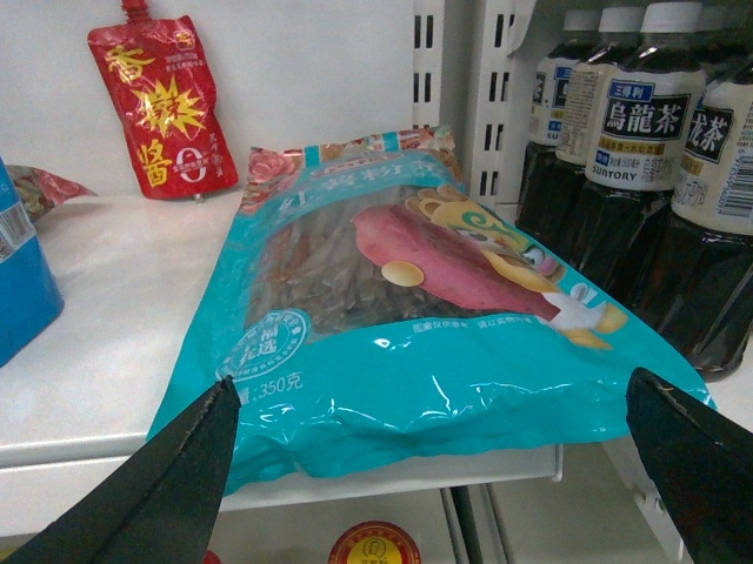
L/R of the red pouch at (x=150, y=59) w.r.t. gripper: left
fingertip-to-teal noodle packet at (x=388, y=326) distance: 4.0 inches
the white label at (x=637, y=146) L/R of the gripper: right
